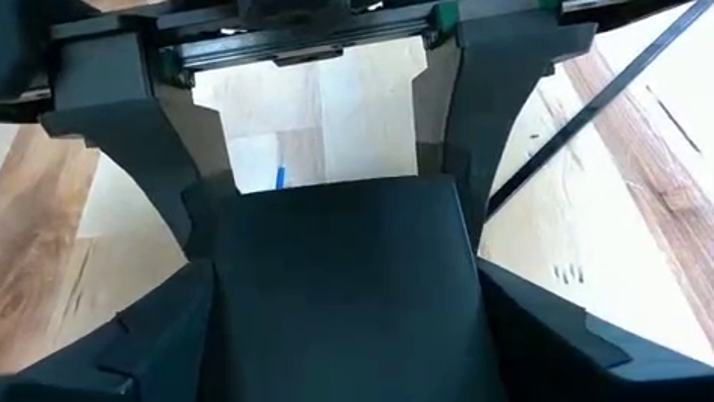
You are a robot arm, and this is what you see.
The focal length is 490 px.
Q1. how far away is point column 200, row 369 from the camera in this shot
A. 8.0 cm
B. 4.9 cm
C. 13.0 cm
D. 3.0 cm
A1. A

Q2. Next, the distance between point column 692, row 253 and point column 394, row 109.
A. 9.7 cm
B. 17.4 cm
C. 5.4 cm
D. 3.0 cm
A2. A

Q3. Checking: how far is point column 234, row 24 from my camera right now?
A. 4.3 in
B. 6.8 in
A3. A

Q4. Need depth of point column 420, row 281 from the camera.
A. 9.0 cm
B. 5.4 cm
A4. A

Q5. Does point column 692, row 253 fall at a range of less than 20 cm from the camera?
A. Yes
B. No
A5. A

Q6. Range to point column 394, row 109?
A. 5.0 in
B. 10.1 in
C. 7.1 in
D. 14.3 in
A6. C

